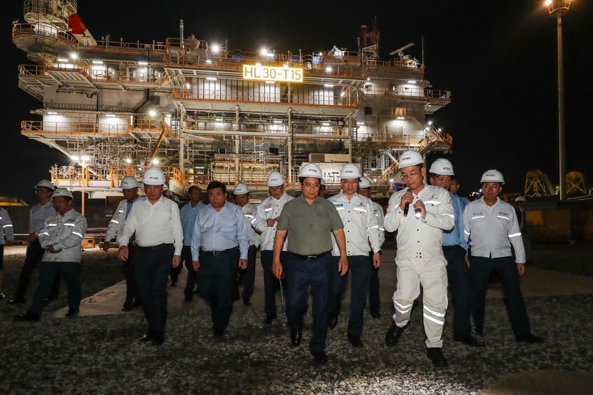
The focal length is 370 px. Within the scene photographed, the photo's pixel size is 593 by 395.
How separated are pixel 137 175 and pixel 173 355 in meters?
27.5

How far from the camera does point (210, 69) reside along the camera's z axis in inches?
1117

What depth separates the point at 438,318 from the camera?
380 cm

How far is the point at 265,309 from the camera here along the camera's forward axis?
5.36 metres

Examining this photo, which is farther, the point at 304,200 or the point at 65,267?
the point at 65,267

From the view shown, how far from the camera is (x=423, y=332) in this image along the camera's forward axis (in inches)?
187

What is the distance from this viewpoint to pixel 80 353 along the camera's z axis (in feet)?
13.5

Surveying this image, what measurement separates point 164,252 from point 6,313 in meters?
3.53

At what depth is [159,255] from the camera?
15.0 ft

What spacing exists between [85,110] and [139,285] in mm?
37421

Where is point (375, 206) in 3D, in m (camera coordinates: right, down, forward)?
(1.18, 0.14, 5.53)

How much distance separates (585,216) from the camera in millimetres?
18671

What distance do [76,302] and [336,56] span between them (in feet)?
128

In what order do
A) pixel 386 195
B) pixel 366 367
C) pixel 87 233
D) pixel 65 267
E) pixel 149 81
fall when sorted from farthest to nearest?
pixel 149 81
pixel 386 195
pixel 87 233
pixel 65 267
pixel 366 367

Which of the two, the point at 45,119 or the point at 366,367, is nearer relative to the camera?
the point at 366,367

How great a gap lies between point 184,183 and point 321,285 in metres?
25.3

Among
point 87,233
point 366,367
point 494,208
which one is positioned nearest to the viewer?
point 366,367

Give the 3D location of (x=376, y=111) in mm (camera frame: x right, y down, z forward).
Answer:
(8580, -9170, 39530)

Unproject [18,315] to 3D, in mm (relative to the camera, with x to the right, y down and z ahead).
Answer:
(-4234, 1798, 5632)

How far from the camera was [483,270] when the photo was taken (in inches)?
182

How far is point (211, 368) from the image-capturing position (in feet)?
12.0

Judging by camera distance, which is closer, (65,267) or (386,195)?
(65,267)

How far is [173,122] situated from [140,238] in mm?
33872
